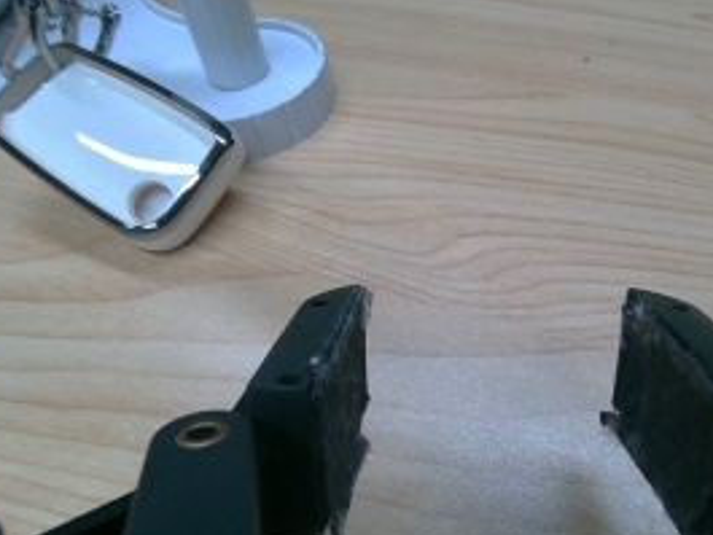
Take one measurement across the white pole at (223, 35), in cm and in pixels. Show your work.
Physical size ≈ 1.8 cm
Edges: (198, 45), (253, 24)
Apparent size = sqrt((253 - 198)^2 + (45 - 24)^2) = 59 px
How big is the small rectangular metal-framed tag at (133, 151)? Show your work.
Physical size ≈ 6.8 cm
Edges: (20, 70), (210, 207)
Apparent size = sqrt((210 - 20)^2 + (207 - 70)^2) = 234 px
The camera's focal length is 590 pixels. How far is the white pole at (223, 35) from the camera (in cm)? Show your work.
Depth = focal length * physical size / apparent size = 590 * 1.8 / 59 = 18.0 cm
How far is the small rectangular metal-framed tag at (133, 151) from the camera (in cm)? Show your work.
Depth = focal length * physical size / apparent size = 590 * 6.8 / 234 = 17.1 cm
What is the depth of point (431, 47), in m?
0.219
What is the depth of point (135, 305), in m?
0.155
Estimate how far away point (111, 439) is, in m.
0.133
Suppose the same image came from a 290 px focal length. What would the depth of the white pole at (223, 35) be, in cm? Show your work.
Depth = focal length * physical size / apparent size = 290 * 1.8 / 59 = 8.8 cm
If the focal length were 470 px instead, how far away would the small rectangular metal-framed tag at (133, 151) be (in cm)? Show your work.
Depth = focal length * physical size / apparent size = 470 * 6.8 / 234 = 13.7 cm
